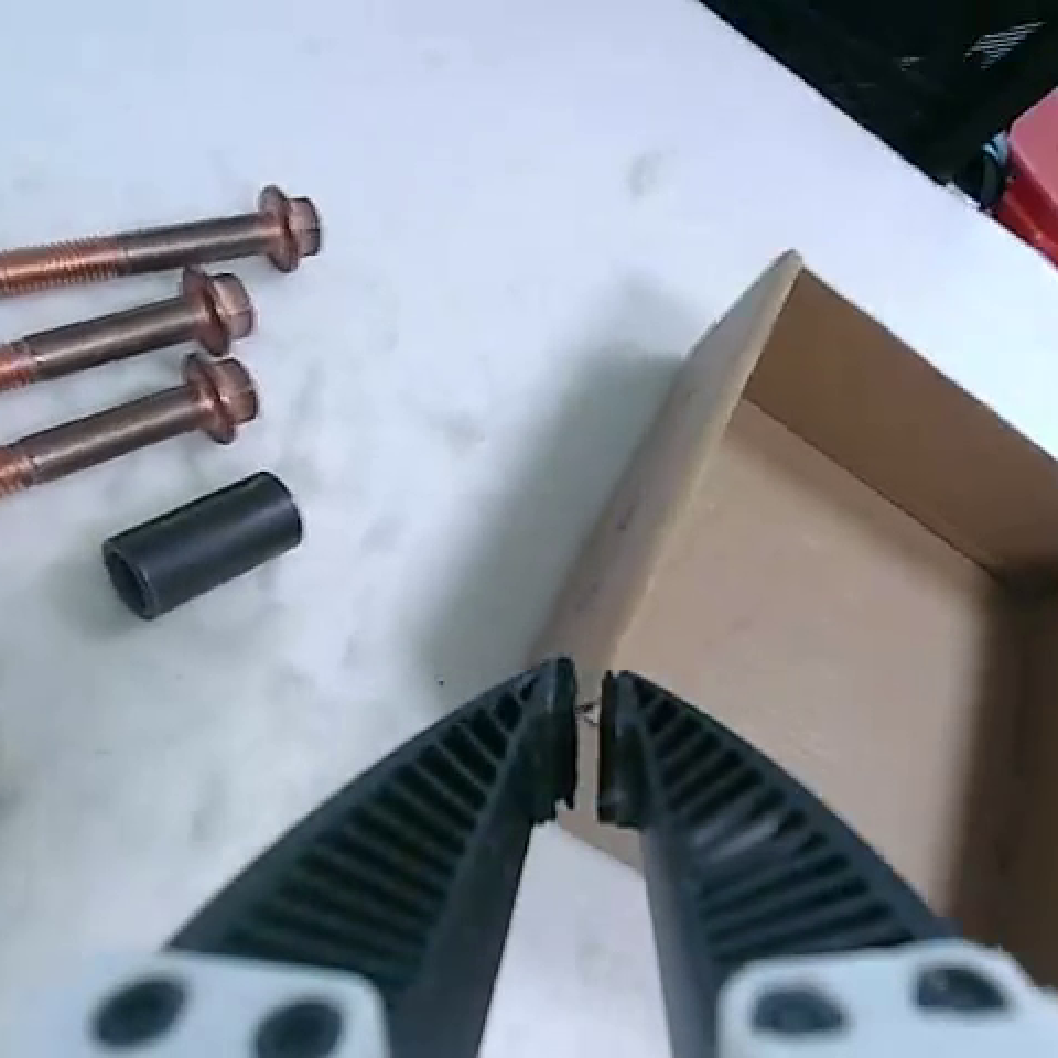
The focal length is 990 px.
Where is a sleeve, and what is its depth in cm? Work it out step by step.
Pixel: (206, 543)
Edge pixels: (185, 505), (224, 582)
Apparent span = √((224 - 185)² + (582 - 505)²) = 86 px
Physical span ≈ 1.9 cm
Depth = focal length × physical span / apparent span = 990 × 1.9 / 86 = 21.9 cm
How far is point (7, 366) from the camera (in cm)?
22.9
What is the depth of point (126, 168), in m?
0.272
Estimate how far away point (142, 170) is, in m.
0.275
